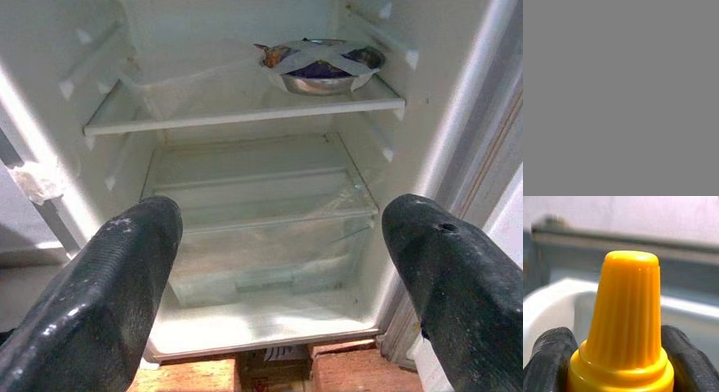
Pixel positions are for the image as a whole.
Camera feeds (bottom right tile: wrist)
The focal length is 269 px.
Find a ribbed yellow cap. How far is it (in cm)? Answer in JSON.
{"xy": [621, 368], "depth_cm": 6.3}
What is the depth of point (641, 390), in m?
0.06
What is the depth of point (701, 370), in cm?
6.8
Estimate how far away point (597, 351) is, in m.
0.07
